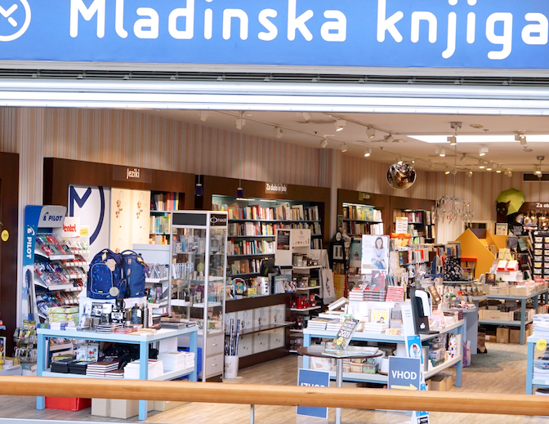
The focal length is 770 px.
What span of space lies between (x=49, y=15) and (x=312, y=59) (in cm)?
103

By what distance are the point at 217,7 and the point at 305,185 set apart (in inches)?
395

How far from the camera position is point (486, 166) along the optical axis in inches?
687

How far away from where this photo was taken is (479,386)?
9.30m

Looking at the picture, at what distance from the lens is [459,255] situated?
16.1m

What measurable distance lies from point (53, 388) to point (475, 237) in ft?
48.5

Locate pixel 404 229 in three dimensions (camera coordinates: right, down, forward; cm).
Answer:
(160, 21, 940)

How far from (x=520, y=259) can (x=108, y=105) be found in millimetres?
16643

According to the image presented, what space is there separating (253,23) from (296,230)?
9.32 meters

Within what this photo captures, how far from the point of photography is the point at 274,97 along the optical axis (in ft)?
9.81

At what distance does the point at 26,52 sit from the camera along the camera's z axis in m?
2.98

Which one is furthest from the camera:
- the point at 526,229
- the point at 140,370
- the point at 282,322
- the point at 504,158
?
the point at 526,229

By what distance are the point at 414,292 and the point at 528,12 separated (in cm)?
520

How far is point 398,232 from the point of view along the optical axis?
10.0 m

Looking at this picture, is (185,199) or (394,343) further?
(185,199)

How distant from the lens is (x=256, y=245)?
11421 millimetres

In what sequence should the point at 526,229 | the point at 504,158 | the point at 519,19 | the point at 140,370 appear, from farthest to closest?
the point at 526,229 → the point at 504,158 → the point at 140,370 → the point at 519,19

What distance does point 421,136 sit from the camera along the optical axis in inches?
474

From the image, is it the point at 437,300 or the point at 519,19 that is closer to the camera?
the point at 519,19

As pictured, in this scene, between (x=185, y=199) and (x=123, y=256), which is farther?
(x=185, y=199)

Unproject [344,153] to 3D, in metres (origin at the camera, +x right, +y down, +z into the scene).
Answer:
(1.34, -1.13, 14.78)

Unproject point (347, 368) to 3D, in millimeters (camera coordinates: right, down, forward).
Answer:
(705, 1503, 7403)

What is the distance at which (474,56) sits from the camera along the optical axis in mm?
2820
